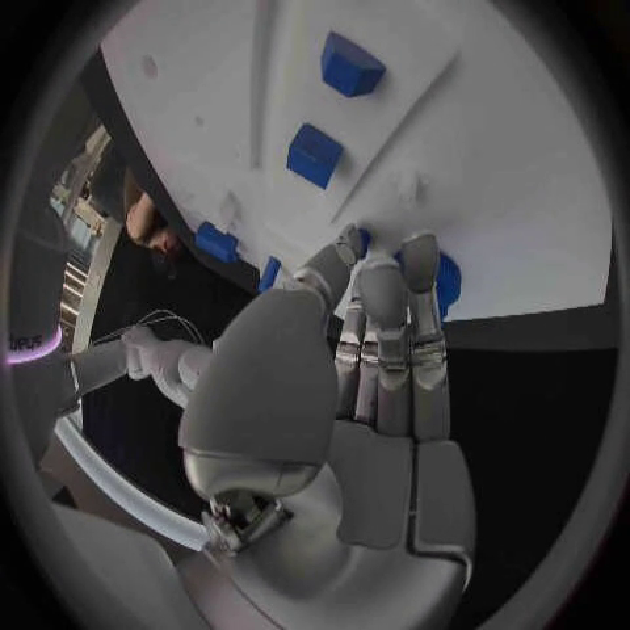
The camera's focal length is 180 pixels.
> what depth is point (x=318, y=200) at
approximately 112 millimeters
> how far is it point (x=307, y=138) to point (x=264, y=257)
approximately 182 millimeters
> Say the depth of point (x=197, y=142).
approximately 95 millimeters
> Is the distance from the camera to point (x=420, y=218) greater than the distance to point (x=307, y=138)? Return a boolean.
true
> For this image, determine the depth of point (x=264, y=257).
approximately 235 millimeters
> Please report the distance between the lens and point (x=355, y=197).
approximately 102 millimeters
